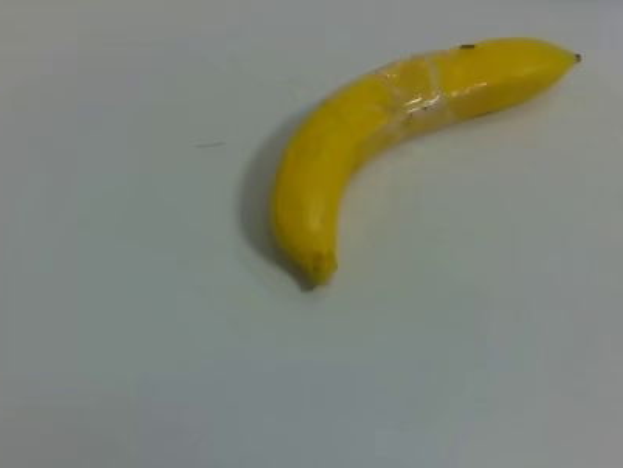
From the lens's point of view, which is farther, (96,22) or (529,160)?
(96,22)

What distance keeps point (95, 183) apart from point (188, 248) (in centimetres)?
5.8

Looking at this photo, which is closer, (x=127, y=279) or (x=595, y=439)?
(x=595, y=439)

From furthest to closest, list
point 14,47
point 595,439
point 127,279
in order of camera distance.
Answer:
point 14,47
point 127,279
point 595,439

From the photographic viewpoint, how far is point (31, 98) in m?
0.469

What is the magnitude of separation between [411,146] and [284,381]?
5.56 inches

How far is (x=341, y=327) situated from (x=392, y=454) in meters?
0.060

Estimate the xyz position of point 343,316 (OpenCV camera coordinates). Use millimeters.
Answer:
(14, 36, 411)

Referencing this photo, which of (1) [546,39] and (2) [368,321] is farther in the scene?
(1) [546,39]

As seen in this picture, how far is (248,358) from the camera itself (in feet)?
1.304

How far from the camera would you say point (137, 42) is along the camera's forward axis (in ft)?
1.622

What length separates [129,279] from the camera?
1.363 ft

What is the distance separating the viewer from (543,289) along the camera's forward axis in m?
0.424

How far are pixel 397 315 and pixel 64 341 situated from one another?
0.143 metres

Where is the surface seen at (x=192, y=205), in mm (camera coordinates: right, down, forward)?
(-55, -13, 439)

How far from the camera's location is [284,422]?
383 millimetres

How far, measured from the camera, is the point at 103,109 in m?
0.468

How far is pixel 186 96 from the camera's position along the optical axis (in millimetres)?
475

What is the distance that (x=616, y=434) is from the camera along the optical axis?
38.8 centimetres

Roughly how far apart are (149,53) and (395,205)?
0.154m

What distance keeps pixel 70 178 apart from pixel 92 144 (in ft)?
0.073

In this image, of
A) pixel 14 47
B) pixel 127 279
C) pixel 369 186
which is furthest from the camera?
pixel 14 47

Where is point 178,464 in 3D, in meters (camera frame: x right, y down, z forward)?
(-0.052, 0.091, 0.370)
